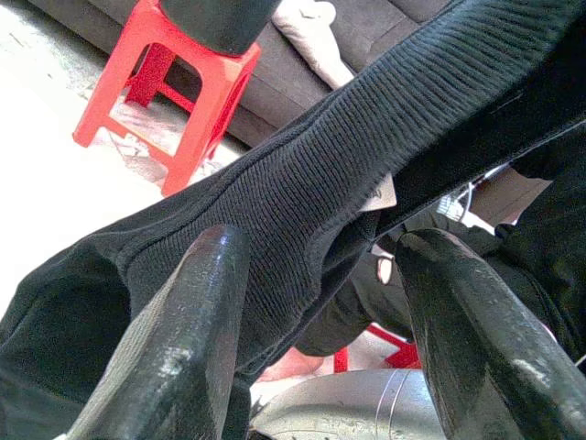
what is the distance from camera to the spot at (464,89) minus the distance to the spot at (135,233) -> -4.6 cm
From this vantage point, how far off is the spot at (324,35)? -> 108.1 cm
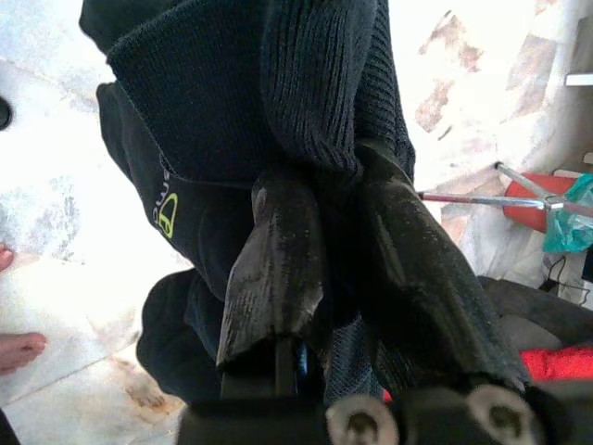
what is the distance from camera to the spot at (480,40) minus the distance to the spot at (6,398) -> 25.7 cm
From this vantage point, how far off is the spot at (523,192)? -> 119.4 cm
